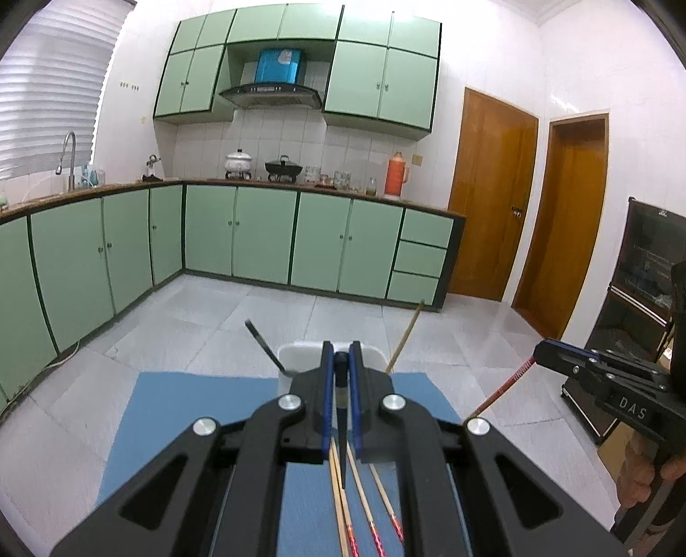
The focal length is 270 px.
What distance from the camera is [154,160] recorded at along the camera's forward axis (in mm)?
1771

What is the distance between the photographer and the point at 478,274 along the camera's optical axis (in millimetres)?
2557

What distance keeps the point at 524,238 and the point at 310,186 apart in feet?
7.124

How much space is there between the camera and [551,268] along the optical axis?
2129 millimetres

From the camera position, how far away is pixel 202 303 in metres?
1.666

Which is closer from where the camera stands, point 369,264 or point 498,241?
point 369,264

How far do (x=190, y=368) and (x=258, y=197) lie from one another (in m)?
1.258

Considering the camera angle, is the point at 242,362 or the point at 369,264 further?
the point at 369,264

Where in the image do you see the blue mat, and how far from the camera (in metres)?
[183,414], 0.339 metres

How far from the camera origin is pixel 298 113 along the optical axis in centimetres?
209.4

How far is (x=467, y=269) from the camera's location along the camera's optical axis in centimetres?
254.1

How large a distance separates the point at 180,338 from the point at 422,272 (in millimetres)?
1677

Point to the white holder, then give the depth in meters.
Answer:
(294, 349), 0.374 meters

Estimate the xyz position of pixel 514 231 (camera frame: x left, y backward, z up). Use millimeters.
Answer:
(-1763, -2385, 492)

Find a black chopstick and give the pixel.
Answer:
(341, 441)

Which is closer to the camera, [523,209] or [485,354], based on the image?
[485,354]

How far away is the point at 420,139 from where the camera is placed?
2.040 metres

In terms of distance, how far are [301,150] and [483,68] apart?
6.600 feet

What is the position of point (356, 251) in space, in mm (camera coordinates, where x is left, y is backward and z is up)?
(-97, -1952, 194)

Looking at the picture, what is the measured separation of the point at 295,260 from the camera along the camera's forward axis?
6.542 feet
